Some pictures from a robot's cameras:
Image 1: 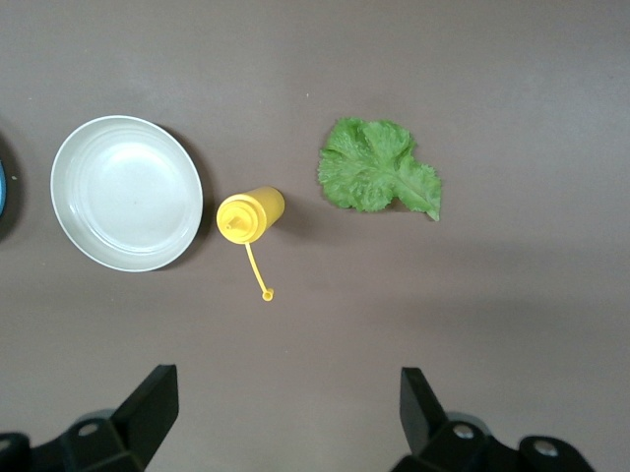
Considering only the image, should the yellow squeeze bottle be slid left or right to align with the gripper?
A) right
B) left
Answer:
A
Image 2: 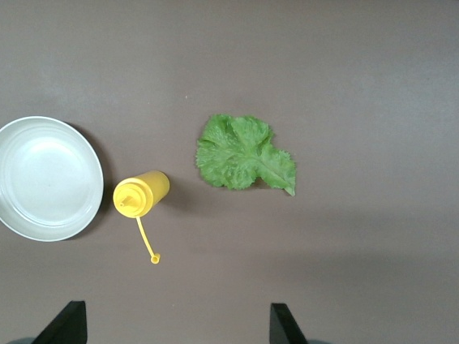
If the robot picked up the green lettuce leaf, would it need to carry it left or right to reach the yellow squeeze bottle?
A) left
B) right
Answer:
A
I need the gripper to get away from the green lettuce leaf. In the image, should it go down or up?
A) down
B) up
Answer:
A
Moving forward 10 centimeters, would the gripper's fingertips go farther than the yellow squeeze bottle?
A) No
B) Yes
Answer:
A
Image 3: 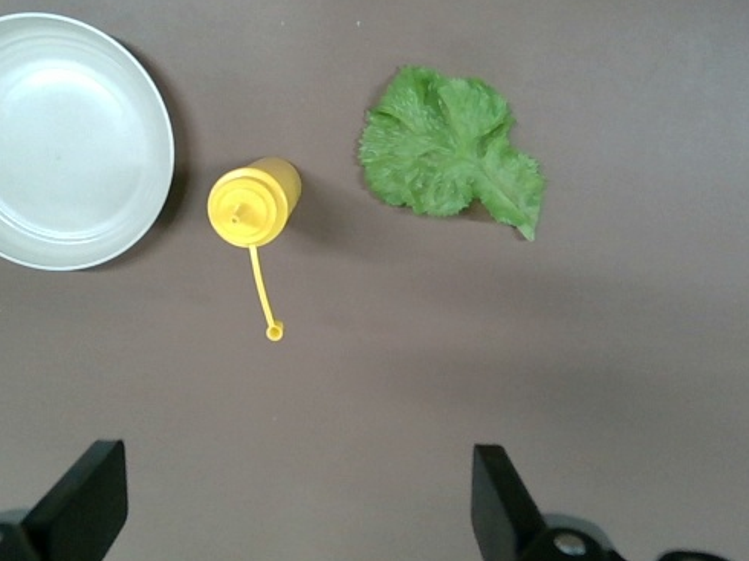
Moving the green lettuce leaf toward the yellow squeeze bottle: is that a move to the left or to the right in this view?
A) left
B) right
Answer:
A
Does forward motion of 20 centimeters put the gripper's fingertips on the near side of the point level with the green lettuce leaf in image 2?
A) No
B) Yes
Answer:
B
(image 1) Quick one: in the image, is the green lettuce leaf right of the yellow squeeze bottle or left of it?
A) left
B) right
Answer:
B
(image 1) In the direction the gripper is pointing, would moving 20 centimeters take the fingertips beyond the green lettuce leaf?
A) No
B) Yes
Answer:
A
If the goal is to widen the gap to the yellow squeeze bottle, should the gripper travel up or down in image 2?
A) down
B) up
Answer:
A
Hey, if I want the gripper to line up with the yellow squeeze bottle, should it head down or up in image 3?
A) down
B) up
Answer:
B
